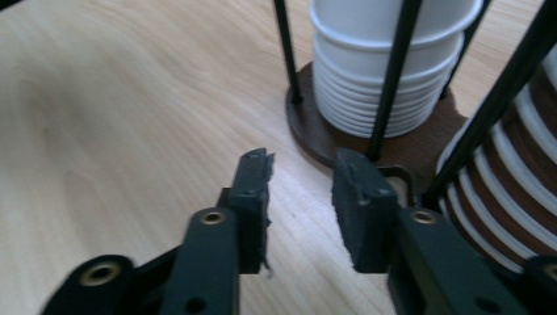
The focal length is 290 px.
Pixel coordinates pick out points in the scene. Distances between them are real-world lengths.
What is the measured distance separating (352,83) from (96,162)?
0.612 ft

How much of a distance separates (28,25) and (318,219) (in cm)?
40.0

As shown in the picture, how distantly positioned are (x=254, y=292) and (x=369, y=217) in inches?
3.81

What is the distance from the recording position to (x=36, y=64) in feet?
0.933

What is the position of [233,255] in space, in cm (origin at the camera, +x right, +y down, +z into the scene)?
(-0.9, 2.1, 6.1)

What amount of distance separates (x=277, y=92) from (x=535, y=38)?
0.541 ft

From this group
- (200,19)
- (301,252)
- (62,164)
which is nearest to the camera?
(301,252)

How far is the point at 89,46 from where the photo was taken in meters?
0.288

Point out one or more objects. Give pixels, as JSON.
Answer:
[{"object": "white cups", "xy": [382, 67]}]

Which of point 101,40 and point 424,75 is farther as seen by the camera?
point 101,40

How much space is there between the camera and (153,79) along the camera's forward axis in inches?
9.75

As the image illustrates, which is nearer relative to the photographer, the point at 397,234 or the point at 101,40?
the point at 397,234

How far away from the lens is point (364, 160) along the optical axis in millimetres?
93

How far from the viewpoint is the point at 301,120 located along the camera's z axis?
0.187 m

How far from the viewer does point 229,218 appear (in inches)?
2.82

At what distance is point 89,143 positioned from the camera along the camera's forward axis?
0.714ft

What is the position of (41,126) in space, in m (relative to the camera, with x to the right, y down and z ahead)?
(-0.196, -0.026, 0.235)

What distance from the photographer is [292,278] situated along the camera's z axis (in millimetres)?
148
